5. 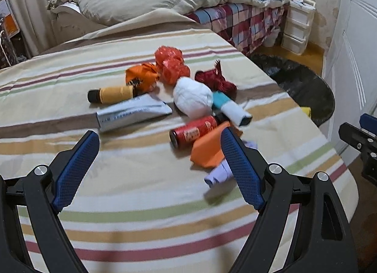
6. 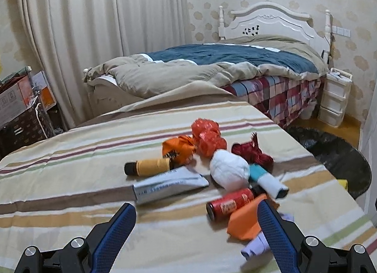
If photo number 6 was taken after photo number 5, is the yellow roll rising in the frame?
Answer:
No.
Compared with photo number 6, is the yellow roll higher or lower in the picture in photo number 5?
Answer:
Higher.
